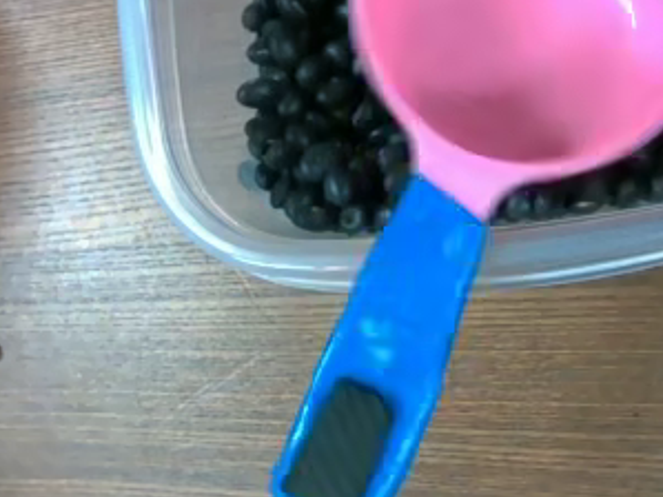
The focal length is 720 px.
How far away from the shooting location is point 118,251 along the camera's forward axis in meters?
0.262

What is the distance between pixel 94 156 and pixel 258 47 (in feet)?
0.308

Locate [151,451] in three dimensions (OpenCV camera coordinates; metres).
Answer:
(-0.062, 0.072, 0.256)

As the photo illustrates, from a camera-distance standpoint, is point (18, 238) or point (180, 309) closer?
point (180, 309)

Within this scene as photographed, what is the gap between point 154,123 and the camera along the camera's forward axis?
0.174 meters

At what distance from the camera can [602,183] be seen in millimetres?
168

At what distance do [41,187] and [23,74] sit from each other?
4.1cm

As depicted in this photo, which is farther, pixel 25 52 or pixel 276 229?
pixel 25 52

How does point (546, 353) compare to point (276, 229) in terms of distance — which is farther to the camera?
point (546, 353)

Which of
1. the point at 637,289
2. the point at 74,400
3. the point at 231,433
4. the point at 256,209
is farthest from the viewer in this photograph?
the point at 74,400

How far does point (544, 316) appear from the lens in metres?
0.213

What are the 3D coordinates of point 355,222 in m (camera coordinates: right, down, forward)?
(0.007, -0.006, 0.184)

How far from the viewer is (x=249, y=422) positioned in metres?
0.244

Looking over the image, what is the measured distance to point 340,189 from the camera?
0.184 m

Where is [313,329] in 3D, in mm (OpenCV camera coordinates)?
(-5, 27, 238)

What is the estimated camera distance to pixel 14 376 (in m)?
0.275

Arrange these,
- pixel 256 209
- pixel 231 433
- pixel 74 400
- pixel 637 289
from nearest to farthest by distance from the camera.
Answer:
1. pixel 256 209
2. pixel 637 289
3. pixel 231 433
4. pixel 74 400

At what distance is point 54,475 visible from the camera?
26.9 centimetres

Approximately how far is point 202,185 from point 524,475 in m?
0.130

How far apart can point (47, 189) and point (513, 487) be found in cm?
19.2

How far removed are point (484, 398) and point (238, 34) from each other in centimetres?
14.4

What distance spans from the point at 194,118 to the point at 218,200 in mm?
22

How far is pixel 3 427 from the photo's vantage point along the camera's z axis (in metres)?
0.276
